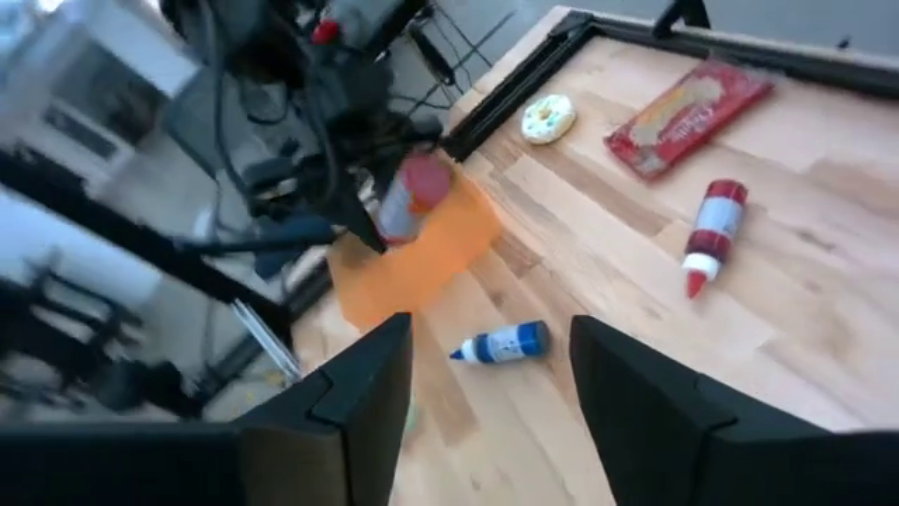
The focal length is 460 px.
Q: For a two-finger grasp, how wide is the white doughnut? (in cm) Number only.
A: 7.9
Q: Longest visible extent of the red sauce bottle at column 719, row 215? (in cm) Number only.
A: 12.0
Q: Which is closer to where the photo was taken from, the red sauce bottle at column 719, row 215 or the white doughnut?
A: red sauce bottle
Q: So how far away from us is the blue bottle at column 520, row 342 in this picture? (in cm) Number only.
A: 47.4
